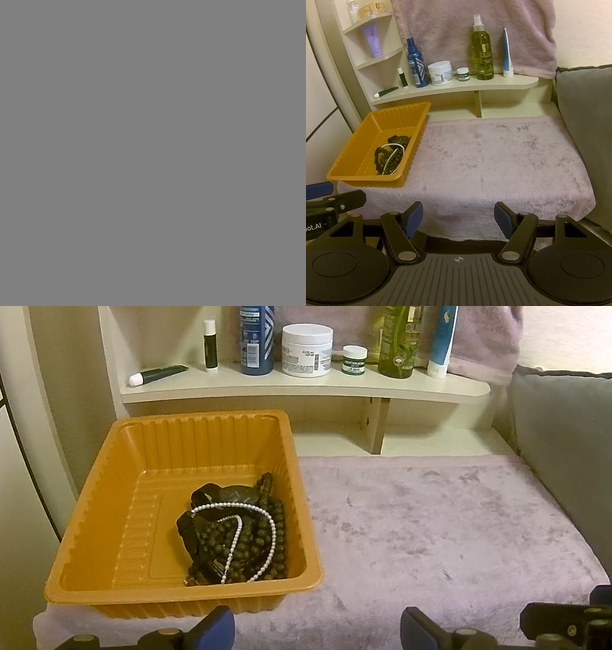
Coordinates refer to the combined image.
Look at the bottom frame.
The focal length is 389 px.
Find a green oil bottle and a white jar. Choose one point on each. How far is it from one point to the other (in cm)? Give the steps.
Green oil bottle: at (402, 319), depth ≈ 42.3 cm
White jar: at (307, 350), depth ≈ 43.0 cm
Gap across the image ≈ 12.4 cm
Depth gap = 43.0 - 42.3 = 0.7 cm
Total distance = √(gap across the image² + depth gap²) = √(12.4² + 0.7²) = 12.4 cm
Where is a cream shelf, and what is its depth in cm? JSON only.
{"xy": [307, 390], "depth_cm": 44.1}
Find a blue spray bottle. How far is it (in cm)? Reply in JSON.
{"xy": [257, 319], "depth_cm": 40.4}
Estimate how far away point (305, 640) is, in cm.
31.8
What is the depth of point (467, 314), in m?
0.459
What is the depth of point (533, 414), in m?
0.486
